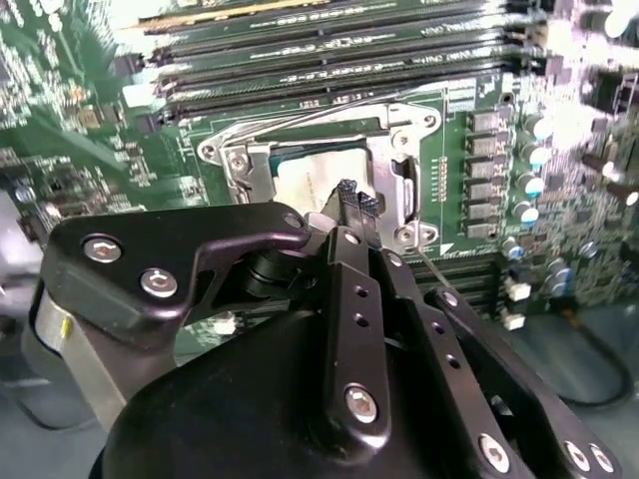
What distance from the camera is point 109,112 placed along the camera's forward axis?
0.160 m

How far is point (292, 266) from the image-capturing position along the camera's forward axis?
0.110 m

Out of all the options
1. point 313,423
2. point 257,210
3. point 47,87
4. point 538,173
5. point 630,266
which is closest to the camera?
point 313,423

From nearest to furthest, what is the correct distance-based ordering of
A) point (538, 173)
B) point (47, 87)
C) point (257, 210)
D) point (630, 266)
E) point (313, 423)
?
1. point (313, 423)
2. point (257, 210)
3. point (47, 87)
4. point (538, 173)
5. point (630, 266)

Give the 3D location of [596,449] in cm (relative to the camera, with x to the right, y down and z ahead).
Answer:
(5.7, 4.4, 8.1)

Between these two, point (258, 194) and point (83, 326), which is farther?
point (258, 194)

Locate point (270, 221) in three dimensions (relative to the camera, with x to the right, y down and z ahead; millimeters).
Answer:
(-13, -4, 107)

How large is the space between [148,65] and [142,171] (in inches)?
1.92

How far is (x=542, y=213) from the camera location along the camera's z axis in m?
0.189

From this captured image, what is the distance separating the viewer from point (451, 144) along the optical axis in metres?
0.170

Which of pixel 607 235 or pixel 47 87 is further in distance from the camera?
pixel 607 235

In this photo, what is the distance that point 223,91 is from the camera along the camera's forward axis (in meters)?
0.155

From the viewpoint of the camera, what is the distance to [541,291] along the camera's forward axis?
0.703 feet

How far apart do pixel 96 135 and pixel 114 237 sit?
114mm

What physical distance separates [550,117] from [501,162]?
0.026m

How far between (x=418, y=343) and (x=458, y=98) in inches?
4.47

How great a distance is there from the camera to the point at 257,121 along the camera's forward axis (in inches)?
6.36

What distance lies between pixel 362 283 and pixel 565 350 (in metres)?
0.163

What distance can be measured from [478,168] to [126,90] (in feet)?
0.463

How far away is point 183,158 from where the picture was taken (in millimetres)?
171

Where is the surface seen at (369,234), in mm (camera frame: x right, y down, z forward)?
(18, -1, 135)

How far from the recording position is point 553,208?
0.187m

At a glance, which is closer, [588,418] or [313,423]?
[313,423]
